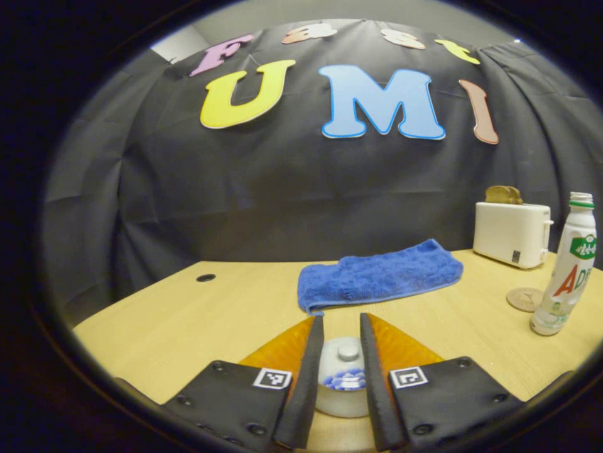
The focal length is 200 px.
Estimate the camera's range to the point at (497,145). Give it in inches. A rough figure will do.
16 inches
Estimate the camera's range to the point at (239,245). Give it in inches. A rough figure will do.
25 inches
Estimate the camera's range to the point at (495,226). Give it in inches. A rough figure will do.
14 inches
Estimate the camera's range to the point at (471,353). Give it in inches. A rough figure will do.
5 inches
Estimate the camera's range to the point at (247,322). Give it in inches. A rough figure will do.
12 inches
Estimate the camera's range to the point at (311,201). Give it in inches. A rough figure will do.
23 inches
